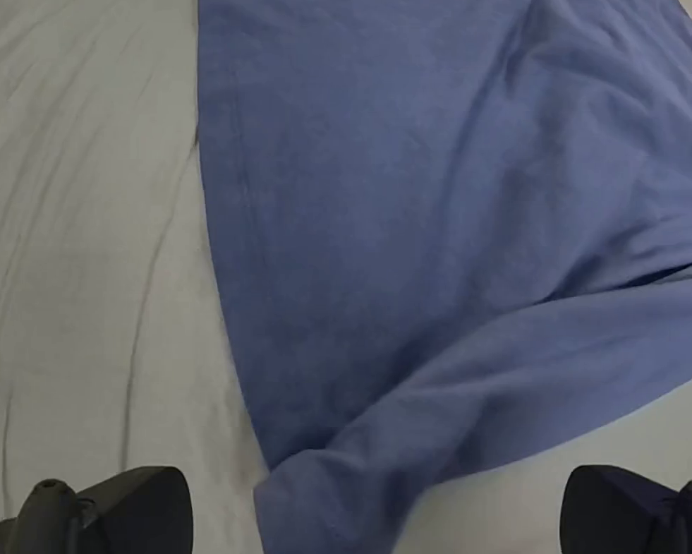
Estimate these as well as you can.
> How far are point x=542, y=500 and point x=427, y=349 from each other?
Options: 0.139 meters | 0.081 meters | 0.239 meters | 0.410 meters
0.081 meters
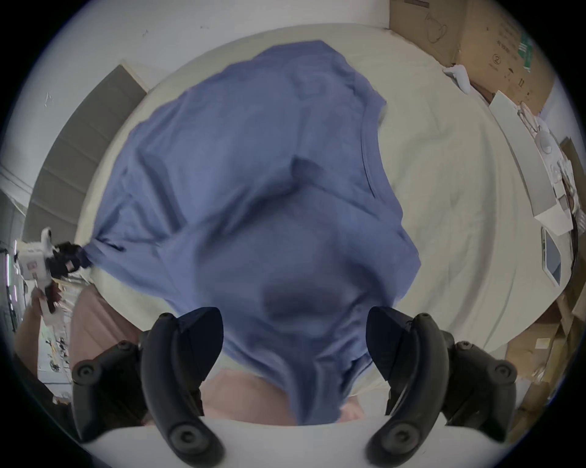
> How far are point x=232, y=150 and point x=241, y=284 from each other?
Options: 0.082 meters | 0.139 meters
0.139 meters
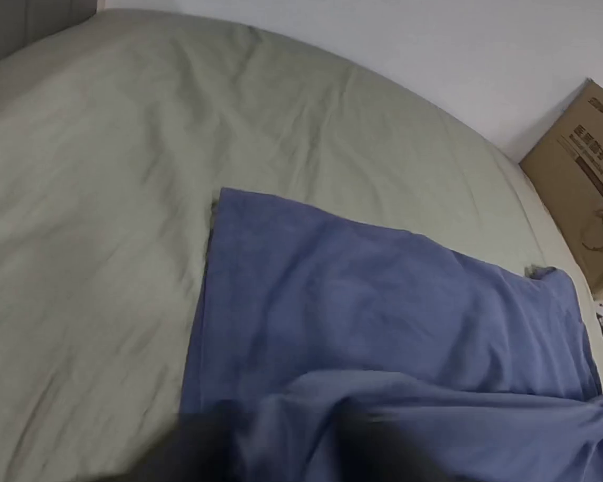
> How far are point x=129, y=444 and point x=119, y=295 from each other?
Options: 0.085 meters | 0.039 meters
0.085 meters
